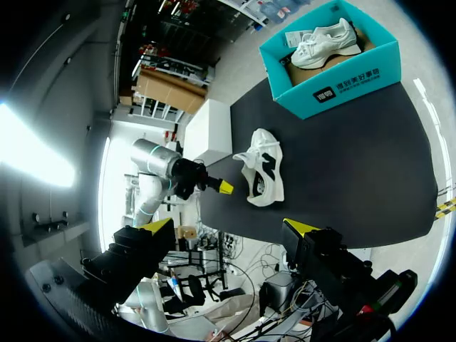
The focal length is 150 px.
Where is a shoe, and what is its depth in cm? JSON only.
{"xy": [262, 174], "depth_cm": 46.9}
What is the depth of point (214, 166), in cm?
91.4
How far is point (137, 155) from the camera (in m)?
0.442
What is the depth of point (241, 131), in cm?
72.6
